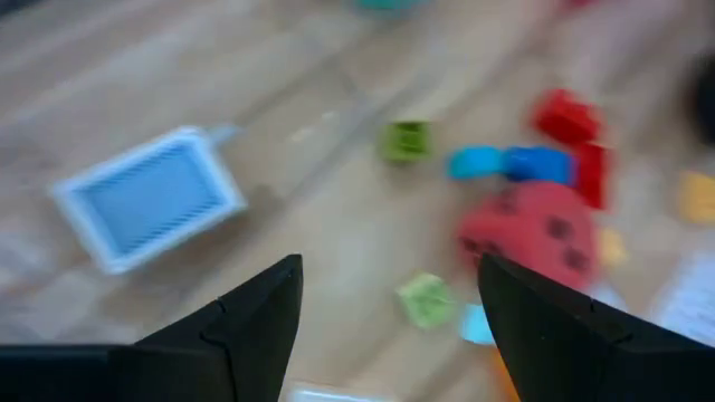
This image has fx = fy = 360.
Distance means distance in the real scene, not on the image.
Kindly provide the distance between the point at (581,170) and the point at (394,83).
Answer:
Around 19.8 centimetres
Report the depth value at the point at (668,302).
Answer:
Around 40.2 centimetres
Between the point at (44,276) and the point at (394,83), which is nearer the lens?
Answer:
The point at (44,276)
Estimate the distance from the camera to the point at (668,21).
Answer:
Around 45.3 centimetres
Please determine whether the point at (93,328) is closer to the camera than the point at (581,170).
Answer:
Yes
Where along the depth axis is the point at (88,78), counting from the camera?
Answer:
Around 24.7 centimetres
